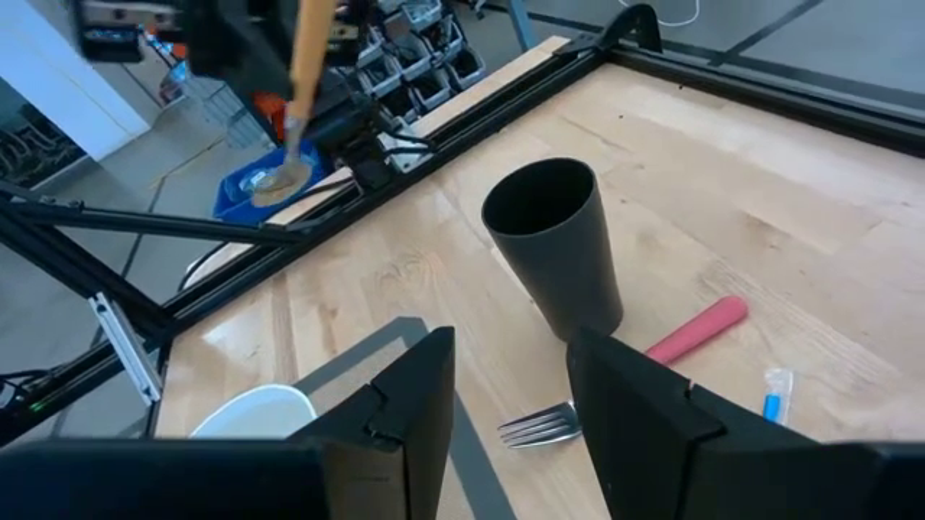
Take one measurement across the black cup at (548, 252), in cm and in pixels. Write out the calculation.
Actual size ≈ 6.6 cm
Edges: (507, 261), (608, 241)
Size in pixels = √((608 − 507)² + (261 − 241)²) = 103 px
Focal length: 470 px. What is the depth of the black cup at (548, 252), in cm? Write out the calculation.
Distance = focal length × actual size ÷ size in pixels = 470 × 6.6 ÷ 103 = 30.1 cm
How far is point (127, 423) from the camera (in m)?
1.967
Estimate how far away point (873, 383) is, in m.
0.268
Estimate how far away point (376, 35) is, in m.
2.055
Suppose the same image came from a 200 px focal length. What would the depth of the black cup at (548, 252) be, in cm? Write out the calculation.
Distance = focal length × actual size ÷ size in pixels = 200 × 6.6 ÷ 103 = 12.8 cm
